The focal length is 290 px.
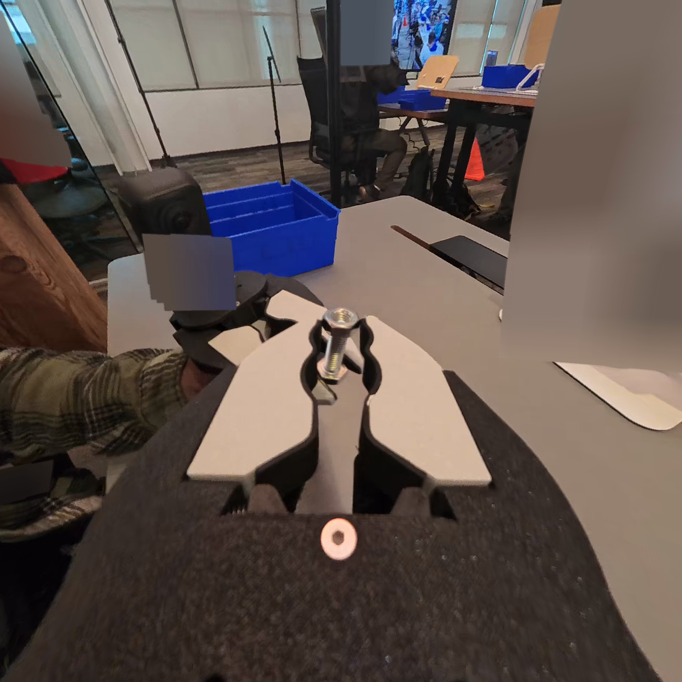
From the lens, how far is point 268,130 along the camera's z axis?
4.370m

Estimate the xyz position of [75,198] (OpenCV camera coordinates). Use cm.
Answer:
(-167.6, -89.7, 180.4)

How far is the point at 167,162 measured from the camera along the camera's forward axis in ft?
10.024

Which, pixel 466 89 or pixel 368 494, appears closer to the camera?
pixel 368 494

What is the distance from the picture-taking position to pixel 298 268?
0.521m

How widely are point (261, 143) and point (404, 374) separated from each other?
545.1 centimetres

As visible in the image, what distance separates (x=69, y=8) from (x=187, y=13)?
1181mm

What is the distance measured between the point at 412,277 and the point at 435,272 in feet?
0.160

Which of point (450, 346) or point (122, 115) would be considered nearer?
point (450, 346)

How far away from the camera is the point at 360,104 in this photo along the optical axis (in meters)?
2.025

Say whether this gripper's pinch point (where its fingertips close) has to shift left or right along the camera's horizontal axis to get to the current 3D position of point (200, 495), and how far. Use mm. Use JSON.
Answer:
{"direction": "left", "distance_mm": 29}

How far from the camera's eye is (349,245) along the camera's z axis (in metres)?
0.614

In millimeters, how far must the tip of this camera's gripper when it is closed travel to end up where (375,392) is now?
63

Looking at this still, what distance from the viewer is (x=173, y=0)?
3.265m

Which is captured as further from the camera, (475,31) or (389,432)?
(475,31)

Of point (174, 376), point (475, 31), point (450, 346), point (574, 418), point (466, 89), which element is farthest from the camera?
point (475, 31)

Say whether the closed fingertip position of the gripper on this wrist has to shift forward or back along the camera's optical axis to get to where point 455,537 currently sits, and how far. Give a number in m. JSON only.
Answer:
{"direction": "back", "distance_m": 0.094}

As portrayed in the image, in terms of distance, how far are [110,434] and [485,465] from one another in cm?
33.9

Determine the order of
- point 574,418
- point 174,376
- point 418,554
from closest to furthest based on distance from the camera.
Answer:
point 418,554 → point 174,376 → point 574,418

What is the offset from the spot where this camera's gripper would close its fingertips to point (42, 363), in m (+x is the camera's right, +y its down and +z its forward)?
(-0.304, 0.033, 0.148)

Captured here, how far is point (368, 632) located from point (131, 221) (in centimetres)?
21.6

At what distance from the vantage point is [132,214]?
0.538 ft

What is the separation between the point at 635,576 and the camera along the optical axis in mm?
221

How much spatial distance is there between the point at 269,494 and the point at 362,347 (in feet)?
0.233

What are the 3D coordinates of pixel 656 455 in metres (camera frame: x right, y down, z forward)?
(0.318, 0.115, 0.288)

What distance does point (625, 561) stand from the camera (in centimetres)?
22.8

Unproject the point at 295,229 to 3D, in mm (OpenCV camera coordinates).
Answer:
(-73, -179, 459)
